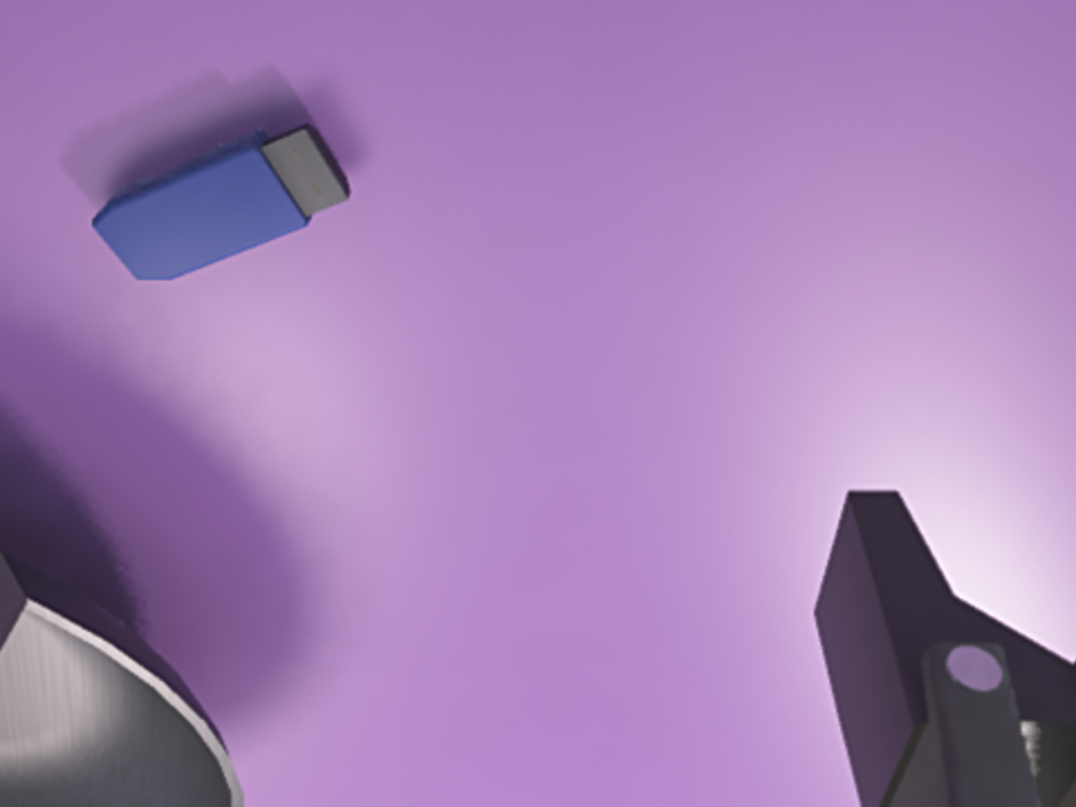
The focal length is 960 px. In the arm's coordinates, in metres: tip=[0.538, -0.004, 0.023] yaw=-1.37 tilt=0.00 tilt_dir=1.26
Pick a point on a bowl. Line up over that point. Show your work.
Bowl: pixel (79, 718)
Where the gripper would land: (474, 207)
Error right in the picture: about -0.122 m
Error up in the picture: about -0.163 m
Picture right, in the arm's axes = (cos(yaw), sin(yaw)) = (cos(-1.37), sin(-1.37)) = (0.199, -0.980)
Picture up, in the arm's axes = (-sin(yaw), cos(yaw)) = (0.980, 0.199)
Move = error right * picture right + error up * picture up = -0.122 * (0.199, -0.980) + (-0.163) * (0.980, 0.199) = (-0.184, 0.087) m
Goal = tip + move = (0.538, -0.004) + (-0.184, 0.087) = (0.354, 0.083) m
Length of the move = sqrt((-0.184)^2 + 0.087^2) = 0.204 m
Already lined up (within 0.02 m)? 0.204 >= 0.02, so no
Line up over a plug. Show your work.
Plug: pixel (220, 202)
Where the gripper would land: (474, 207)
Error right in the picture: about -0.043 m
Error up in the picture: about 0.005 m
Picture right, in the arm's axes = (cos(yaw), sin(yaw)) = (cos(-1.37), sin(-1.37)) = (0.199, -0.980)
Picture up, in the arm's axes = (-sin(yaw), cos(yaw)) = (0.980, 0.199)
Move = error right * picture right + error up * picture up = -0.043 * (0.199, -0.980) + 0.005 * (0.980, 0.199) = (-0.004, 0.043) m
Goal = tip + move = (0.538, -0.004) + (-0.004, 0.043) = (0.534, 0.039) m
Length of the move = sqrt((-0.004)^2 + 0.043^2) = 0.043 m
Already lined up (within 0.02 m)? 0.043 >= 0.02, so no
